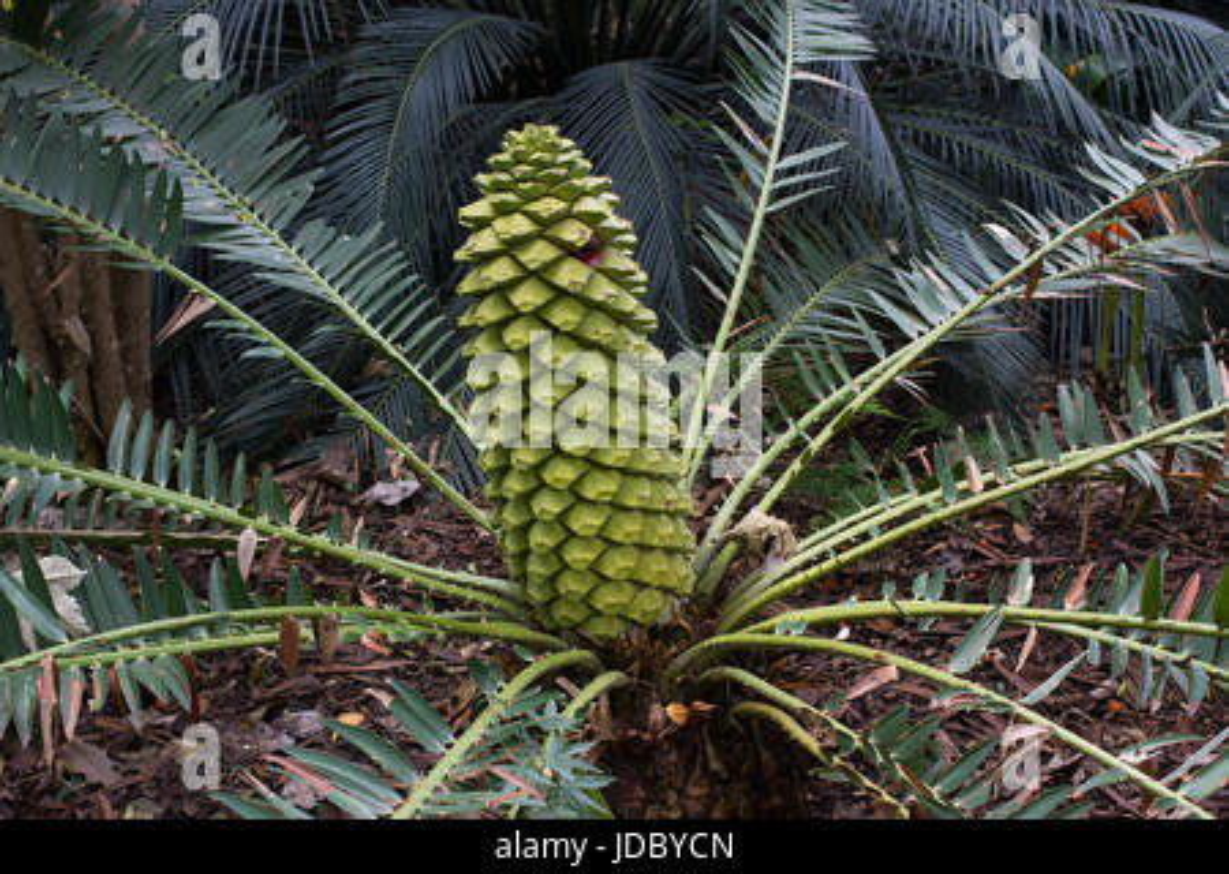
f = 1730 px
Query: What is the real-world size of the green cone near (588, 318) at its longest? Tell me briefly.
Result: About 0.41 m, I think.
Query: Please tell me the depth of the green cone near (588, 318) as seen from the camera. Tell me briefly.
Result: Roughly 1.37 m from the viewpoint.
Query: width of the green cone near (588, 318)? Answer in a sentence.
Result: I'd put it at 0.15 m.
